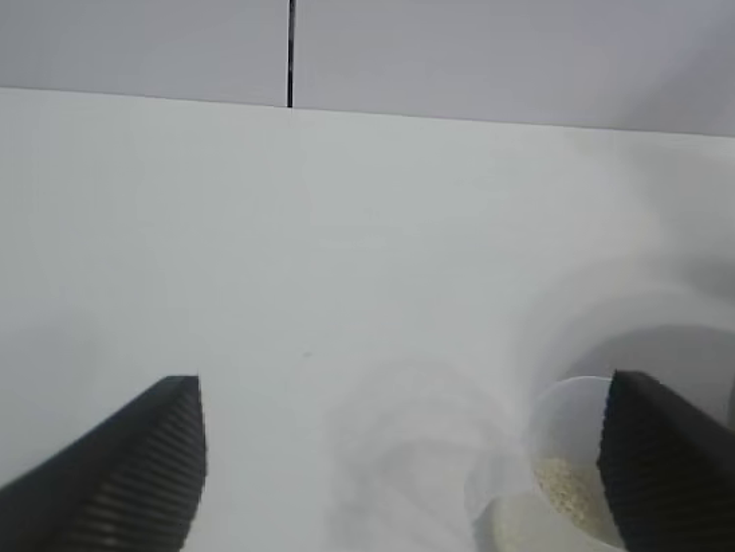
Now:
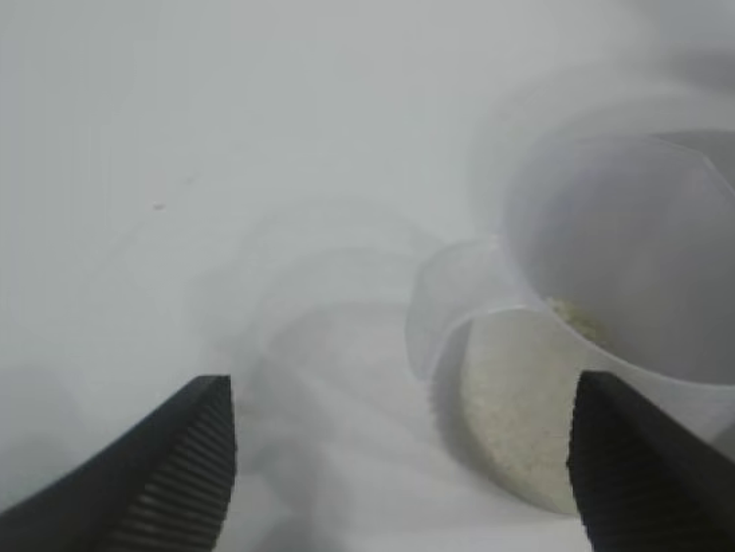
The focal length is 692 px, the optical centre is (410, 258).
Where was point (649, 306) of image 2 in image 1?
hidden
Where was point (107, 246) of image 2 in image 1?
[262, 382]
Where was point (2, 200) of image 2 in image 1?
[195, 341]
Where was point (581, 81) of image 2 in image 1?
[596, 274]
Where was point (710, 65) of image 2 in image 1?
[697, 267]
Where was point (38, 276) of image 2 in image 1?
[219, 399]
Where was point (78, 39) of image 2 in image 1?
[242, 215]
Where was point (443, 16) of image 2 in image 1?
[498, 209]
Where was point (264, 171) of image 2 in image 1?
[364, 332]
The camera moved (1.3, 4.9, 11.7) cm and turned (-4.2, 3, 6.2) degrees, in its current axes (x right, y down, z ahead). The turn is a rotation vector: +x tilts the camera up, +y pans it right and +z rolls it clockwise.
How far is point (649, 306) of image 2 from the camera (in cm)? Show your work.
In image 1: hidden, so can't triangulate
Depth by eye ≈ 23.3 cm
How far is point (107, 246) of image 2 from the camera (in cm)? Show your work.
In image 1: (262, 382)
Lens distortion: small
With the camera's turn undone = (262, 382) rotated by (4.2, -3, -6.2) degrees = (237, 349)
Shift in x = 237 - 107 = 130 px
Pixels from centre = 237 - 410 = -173 px
Depth = (focal length × move right - pixels from centre × move ahead) / shift = (692 × 1.3 - (-173) × 11.7) / 130 = (899.6 - (-2024.1)) / 130 = 2923.7 / 130 = 22.5 cm
